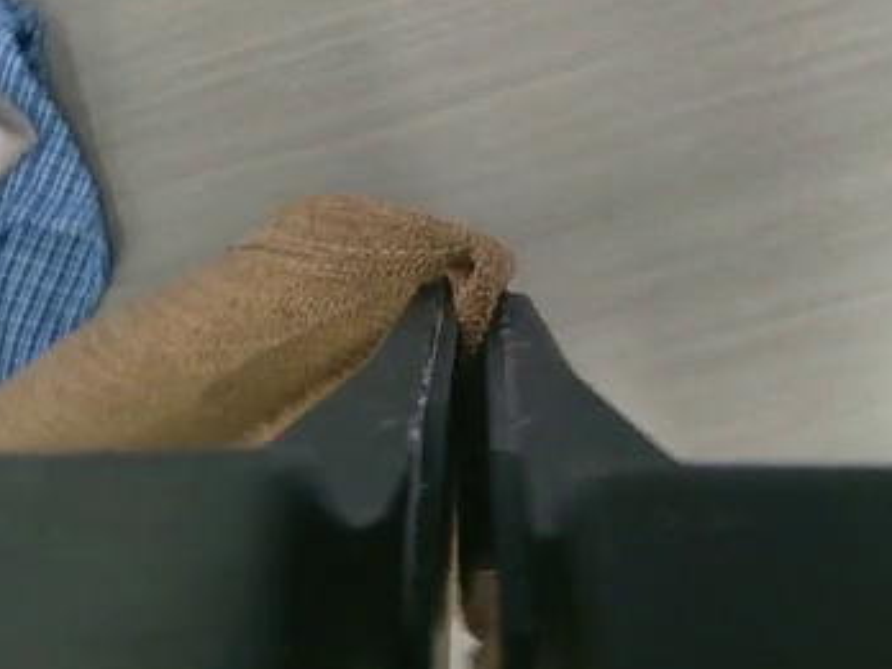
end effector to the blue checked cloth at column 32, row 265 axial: 17 centimeters
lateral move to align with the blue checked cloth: left 20 centimeters
